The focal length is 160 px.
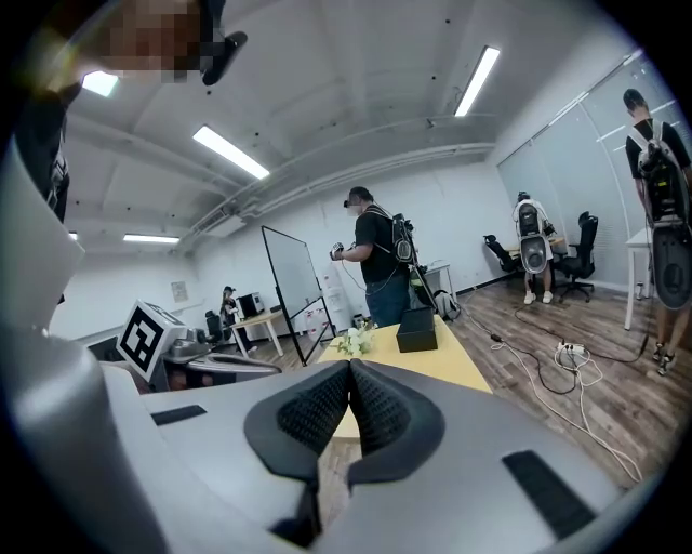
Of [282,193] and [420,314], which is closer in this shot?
[420,314]

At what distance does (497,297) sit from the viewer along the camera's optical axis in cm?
234.7

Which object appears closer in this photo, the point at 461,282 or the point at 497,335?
the point at 497,335

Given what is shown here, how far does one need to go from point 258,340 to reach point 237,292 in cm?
141.7

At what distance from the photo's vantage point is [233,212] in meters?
3.20

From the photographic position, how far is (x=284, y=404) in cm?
5.6

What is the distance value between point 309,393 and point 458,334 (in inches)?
93.03

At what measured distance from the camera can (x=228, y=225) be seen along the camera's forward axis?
11.177 ft

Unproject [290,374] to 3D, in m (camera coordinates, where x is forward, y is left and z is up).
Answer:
(0.082, 0.033, -0.053)

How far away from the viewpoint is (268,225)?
12.043 ft

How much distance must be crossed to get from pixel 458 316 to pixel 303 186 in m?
3.64

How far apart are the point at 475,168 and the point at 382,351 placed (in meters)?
4.57

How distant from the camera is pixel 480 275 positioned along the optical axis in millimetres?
3054

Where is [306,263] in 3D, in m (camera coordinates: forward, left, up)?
(2.494, 0.667, 0.264)

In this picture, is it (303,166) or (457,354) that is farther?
(303,166)

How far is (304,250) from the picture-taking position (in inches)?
101.21

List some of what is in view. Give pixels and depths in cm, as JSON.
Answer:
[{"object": "whiteboard", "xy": [293, 282], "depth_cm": 183.5}, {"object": "black box", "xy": [416, 330], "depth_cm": 58.7}]

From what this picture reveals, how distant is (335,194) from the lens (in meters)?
3.37
